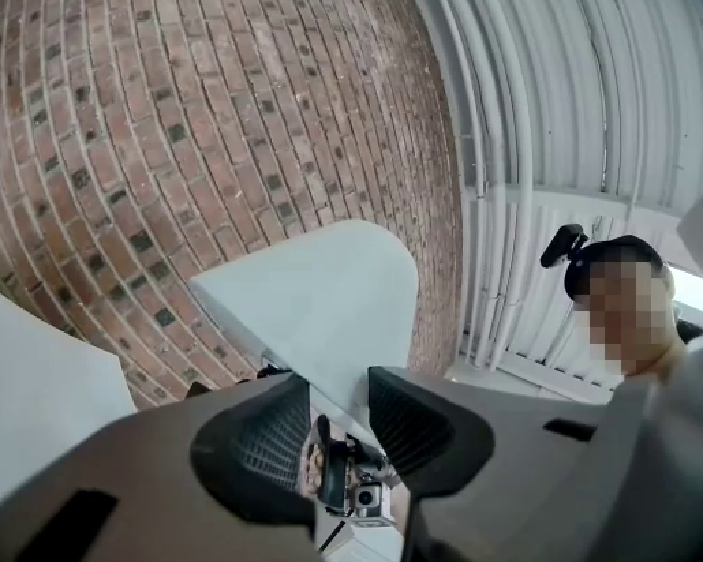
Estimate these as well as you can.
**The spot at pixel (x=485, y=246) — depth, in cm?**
Approximately 142.5cm.

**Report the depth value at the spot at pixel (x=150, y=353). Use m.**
Approximately 0.377m.

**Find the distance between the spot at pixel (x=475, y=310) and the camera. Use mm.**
Approximately 1802mm.

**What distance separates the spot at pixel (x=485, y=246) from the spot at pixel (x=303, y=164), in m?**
Approximately 1.465m.

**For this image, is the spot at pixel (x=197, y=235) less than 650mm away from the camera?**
Yes.

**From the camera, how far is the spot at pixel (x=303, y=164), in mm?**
Approximately 534mm.

